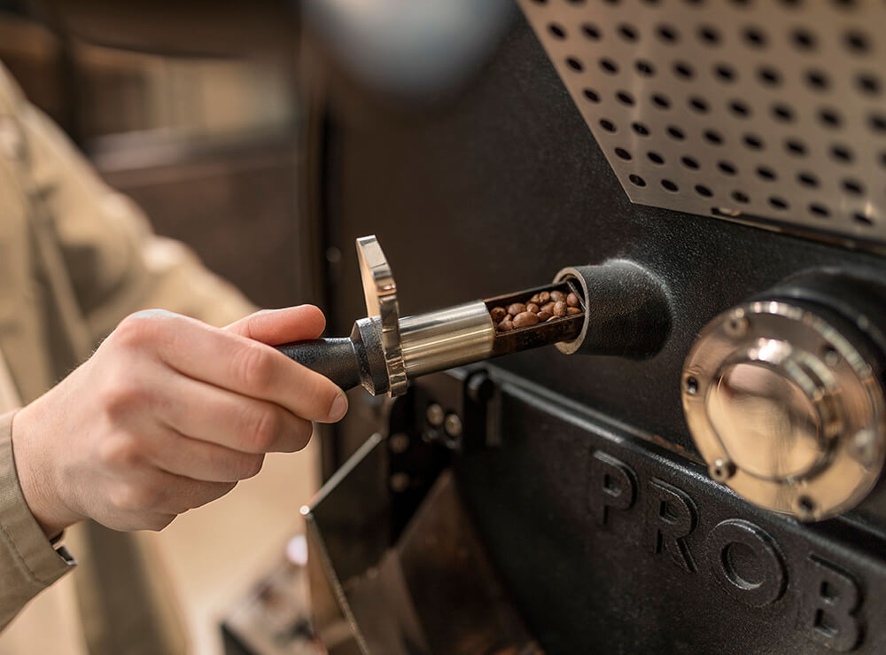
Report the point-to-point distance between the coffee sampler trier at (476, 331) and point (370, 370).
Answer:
4.7 centimeters.
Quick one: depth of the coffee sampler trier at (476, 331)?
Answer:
46.0 centimeters.
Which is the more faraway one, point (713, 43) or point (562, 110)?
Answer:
Point (562, 110).
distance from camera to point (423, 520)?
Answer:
63.9 centimeters.
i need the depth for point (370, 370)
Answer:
45.5 centimeters.
